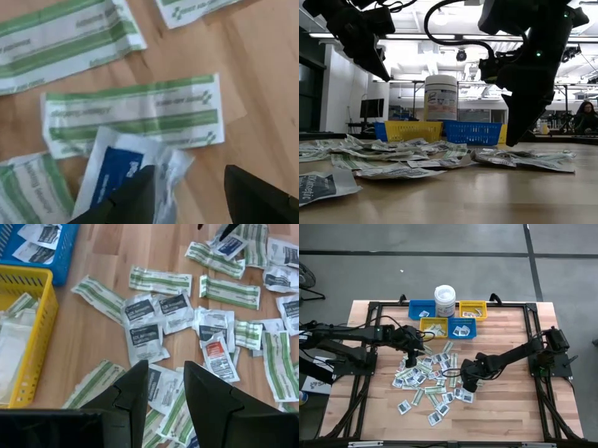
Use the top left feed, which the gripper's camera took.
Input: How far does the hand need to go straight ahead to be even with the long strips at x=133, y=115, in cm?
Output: 1.7 cm.
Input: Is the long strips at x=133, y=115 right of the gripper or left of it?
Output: Left.
